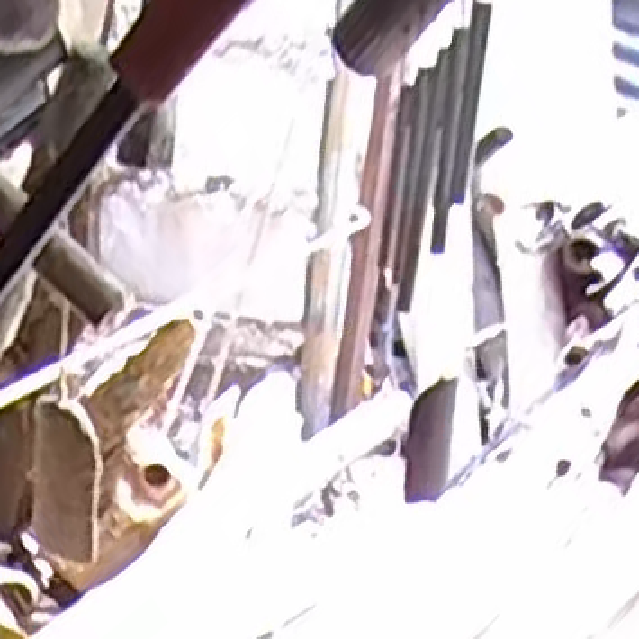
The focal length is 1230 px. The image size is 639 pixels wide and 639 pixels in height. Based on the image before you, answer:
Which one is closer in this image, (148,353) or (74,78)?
(74,78)

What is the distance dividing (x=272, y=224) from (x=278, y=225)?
3.1 cm

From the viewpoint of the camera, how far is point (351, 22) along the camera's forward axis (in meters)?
0.634

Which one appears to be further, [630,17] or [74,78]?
[630,17]

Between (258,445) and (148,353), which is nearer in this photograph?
(148,353)

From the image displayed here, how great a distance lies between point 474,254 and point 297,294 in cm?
38.6

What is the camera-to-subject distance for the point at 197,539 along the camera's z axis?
1.454 metres

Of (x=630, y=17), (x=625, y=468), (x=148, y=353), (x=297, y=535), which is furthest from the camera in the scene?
(x=630, y=17)

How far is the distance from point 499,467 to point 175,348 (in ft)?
2.520

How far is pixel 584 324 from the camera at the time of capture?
82.52 inches

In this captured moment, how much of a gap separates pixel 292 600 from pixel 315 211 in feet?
2.502

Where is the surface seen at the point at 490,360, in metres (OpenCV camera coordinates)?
(0.310, 0.075, 2.237)

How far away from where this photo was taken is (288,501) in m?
1.556

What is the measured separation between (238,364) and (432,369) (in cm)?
39.7

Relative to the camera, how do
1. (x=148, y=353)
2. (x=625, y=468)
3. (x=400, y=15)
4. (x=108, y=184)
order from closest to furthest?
(x=400, y=15)
(x=148, y=353)
(x=625, y=468)
(x=108, y=184)

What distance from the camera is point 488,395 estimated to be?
220.3cm

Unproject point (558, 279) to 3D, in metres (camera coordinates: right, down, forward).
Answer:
(0.407, -0.067, 2.106)

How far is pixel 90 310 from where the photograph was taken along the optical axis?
64.3 cm

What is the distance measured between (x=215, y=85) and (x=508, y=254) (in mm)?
571

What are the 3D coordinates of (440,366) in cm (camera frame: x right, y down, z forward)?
(21.9, 8.5, 223.6)

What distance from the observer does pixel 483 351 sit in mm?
2248

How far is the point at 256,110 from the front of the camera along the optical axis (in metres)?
2.037

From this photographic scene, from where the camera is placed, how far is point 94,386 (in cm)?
132.0
